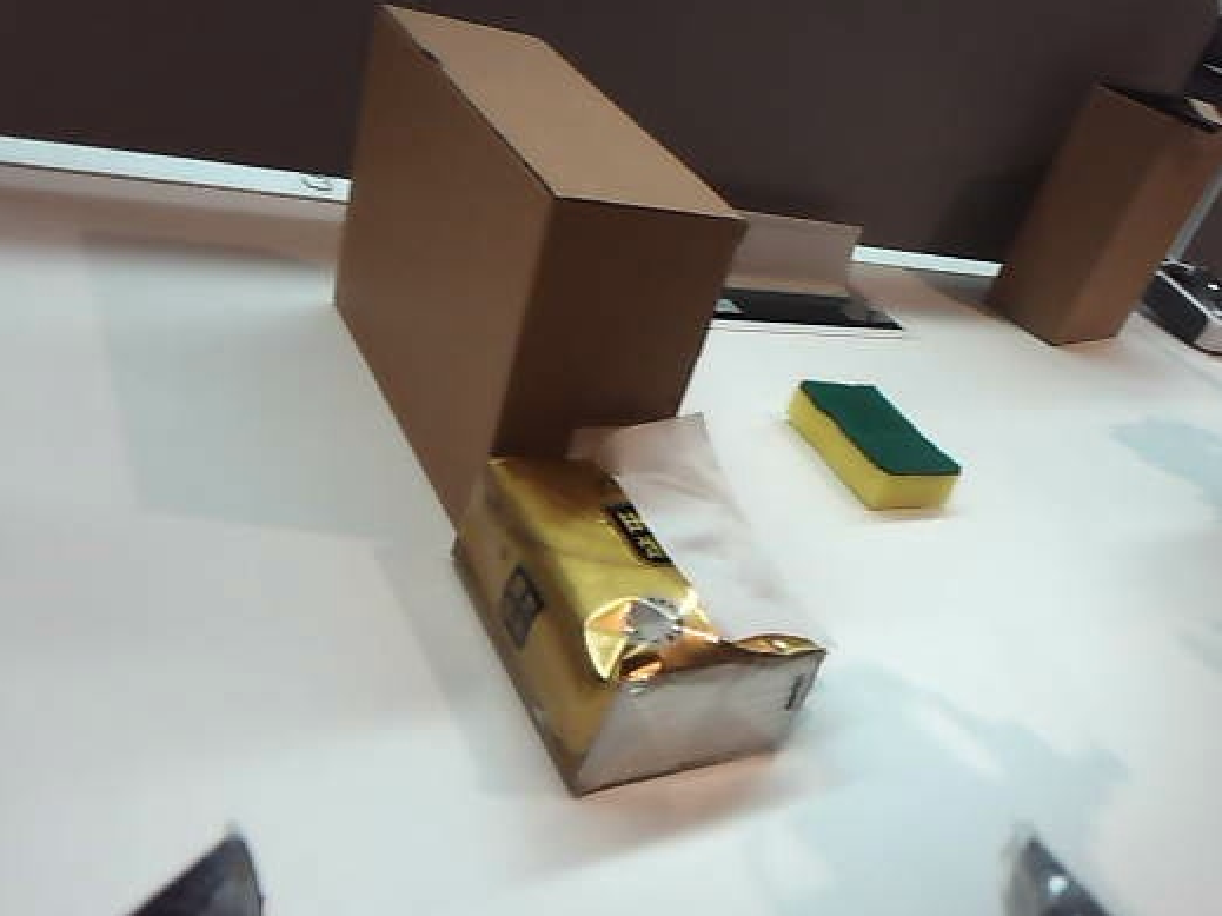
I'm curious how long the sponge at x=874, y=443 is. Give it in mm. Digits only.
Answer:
120
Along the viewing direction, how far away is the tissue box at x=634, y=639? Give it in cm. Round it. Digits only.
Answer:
38
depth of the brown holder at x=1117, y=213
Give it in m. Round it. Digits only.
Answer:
1.03
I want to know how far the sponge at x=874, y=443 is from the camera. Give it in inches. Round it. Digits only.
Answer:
26
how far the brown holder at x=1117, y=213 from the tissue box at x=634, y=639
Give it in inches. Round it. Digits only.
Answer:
32
